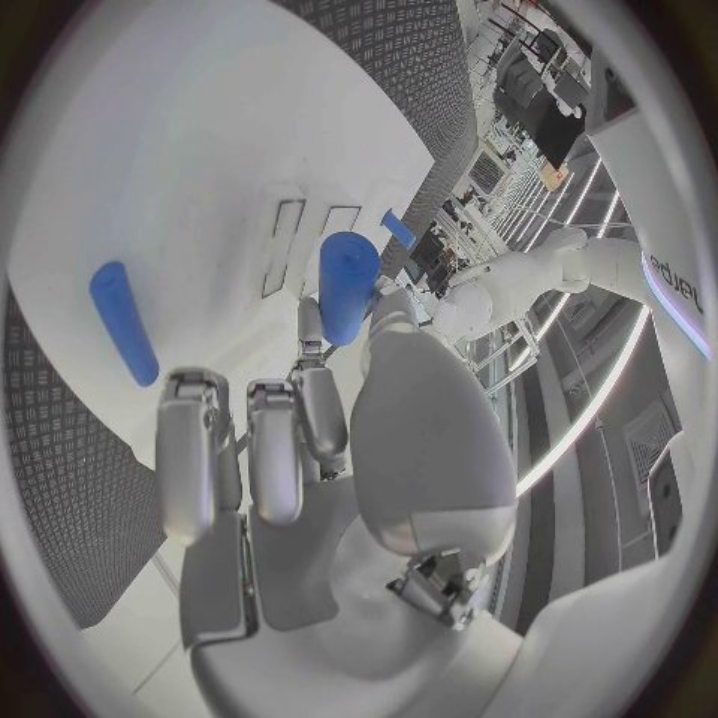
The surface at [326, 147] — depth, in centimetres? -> 9.0 centimetres.
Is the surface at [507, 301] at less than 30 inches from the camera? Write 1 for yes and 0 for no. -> 1
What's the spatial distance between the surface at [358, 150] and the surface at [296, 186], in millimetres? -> 54 millimetres.
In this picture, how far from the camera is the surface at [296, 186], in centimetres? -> 9.5 centimetres.
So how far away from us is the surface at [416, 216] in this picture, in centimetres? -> 38.8 centimetres.
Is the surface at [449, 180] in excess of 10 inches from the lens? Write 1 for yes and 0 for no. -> 1
